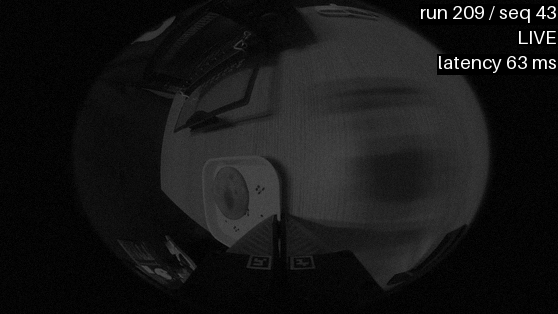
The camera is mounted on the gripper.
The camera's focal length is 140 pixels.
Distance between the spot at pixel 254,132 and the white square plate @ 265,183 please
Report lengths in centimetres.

7.8

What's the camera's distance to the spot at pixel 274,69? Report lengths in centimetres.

16.4

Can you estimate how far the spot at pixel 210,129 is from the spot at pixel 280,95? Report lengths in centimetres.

16.4

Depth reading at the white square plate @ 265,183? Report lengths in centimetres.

16.5

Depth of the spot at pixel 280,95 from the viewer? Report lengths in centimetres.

16.0

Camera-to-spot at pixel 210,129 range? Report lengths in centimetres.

24.6

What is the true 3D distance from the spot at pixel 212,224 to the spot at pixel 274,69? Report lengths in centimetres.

29.8

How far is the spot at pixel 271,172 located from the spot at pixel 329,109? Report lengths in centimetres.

10.1

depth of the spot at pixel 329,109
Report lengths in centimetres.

13.1

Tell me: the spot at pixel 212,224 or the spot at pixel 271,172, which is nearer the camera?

spot at pixel 271,172

